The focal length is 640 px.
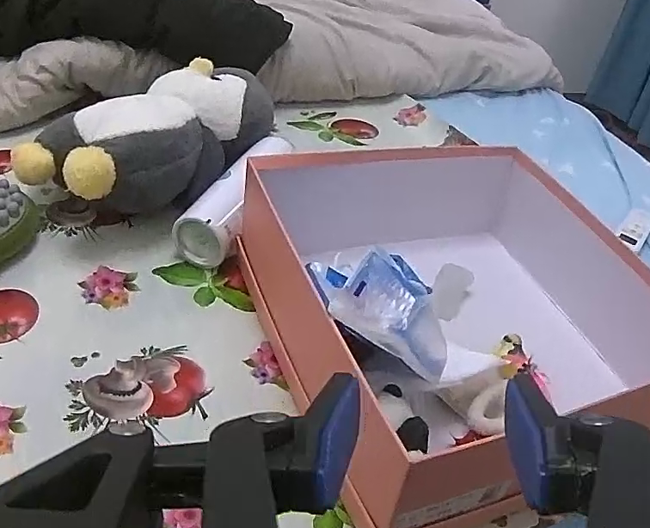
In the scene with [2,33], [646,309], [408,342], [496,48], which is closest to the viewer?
[408,342]

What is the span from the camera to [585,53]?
2.47 metres

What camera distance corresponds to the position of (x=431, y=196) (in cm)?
68.8

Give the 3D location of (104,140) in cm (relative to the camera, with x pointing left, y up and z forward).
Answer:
(22.2, 11.9, 60.7)

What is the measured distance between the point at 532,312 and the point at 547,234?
8.6 centimetres

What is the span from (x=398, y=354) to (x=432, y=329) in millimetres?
34

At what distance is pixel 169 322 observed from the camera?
1.896ft

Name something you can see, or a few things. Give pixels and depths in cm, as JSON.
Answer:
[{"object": "plush penguin", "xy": [152, 139], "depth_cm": 61.6}, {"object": "white can", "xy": [208, 230], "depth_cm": 61.3}, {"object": "flowery sheet", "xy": [6, 363], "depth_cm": 50.1}, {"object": "blue plastic bag", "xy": [389, 303], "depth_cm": 44.2}, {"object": "pink box", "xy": [616, 264], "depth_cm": 56.7}]

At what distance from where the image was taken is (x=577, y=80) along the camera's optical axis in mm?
2568

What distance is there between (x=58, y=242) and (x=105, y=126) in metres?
0.13

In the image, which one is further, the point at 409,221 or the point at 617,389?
the point at 409,221

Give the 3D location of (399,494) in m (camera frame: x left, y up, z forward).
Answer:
(-0.040, -0.136, 0.362)

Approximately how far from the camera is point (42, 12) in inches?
30.52

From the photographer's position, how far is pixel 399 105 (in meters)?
1.01

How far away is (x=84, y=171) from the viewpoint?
56.8cm

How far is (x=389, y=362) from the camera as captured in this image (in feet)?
1.60

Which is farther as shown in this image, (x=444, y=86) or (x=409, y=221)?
(x=444, y=86)

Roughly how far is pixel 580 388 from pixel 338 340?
288mm
